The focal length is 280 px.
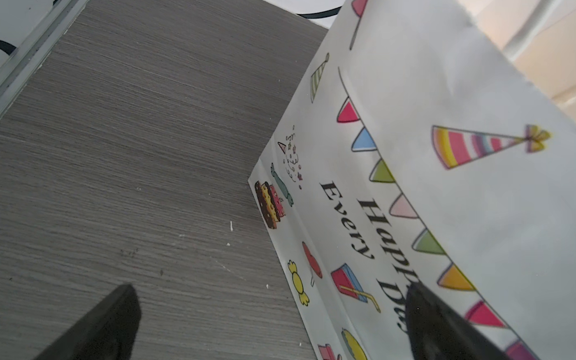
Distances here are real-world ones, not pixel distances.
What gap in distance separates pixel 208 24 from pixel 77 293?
355 mm

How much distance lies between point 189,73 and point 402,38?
305 millimetres

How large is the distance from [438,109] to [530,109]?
26 mm

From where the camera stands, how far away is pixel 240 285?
28.2 cm

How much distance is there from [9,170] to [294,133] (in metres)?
0.262

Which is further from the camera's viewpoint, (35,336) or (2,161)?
(2,161)

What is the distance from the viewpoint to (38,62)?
0.912ft

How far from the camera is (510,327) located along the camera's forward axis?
121 millimetres

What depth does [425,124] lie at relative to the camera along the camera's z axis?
11.5cm

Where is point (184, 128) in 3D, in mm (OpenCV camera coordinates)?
(-124, -58, 314)

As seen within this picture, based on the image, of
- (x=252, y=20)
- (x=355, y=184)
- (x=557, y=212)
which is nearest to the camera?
(x=557, y=212)

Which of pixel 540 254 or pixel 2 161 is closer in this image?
pixel 540 254

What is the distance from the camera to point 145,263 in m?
0.253

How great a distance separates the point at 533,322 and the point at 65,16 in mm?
514

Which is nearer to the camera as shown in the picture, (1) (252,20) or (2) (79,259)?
(2) (79,259)

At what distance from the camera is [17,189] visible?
0.756 ft

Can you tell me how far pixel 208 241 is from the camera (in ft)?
0.928

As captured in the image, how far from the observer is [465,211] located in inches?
4.57

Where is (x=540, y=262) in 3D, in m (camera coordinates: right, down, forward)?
(0.084, 0.025, 0.105)

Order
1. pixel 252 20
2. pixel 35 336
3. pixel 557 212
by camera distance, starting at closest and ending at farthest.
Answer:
pixel 557 212, pixel 35 336, pixel 252 20

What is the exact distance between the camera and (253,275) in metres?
0.291

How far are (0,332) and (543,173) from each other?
1.086 feet

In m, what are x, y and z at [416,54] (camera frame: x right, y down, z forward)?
(0.050, -0.046, 0.107)
